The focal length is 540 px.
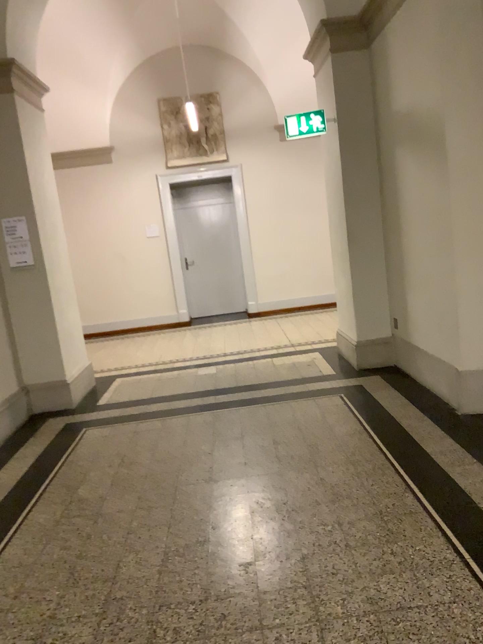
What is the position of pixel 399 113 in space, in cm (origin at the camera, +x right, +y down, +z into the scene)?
(117, -148, 392)

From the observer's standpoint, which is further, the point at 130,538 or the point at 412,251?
the point at 412,251

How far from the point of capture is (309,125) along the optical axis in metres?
4.82

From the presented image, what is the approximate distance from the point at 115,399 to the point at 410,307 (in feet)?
8.66

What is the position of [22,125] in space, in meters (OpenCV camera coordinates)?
(-1.88, -1.64, 4.63)

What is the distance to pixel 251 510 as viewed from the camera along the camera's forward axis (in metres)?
2.62

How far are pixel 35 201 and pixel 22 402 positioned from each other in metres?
1.77

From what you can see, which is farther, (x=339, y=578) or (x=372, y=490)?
(x=372, y=490)

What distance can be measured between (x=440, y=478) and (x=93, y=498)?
1848mm

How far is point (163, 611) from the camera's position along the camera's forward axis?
6.55ft

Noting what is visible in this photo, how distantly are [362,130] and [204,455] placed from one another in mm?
3079

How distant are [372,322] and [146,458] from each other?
2449 mm

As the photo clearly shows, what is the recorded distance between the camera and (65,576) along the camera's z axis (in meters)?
2.29

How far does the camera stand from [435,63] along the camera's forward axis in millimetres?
3350

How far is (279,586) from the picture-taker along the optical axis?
2055 millimetres

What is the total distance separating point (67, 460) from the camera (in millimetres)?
3541

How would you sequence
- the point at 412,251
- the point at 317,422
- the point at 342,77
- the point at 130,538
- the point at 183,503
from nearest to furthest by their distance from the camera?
the point at 130,538 → the point at 183,503 → the point at 317,422 → the point at 412,251 → the point at 342,77

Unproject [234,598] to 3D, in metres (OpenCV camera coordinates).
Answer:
(-0.02, 1.07, 2.02)

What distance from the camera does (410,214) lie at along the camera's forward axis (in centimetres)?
402

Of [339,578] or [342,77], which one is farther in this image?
[342,77]

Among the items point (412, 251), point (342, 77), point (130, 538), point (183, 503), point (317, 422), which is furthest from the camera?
point (342, 77)

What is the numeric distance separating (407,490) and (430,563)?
0.56m

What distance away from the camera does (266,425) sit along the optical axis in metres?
3.75
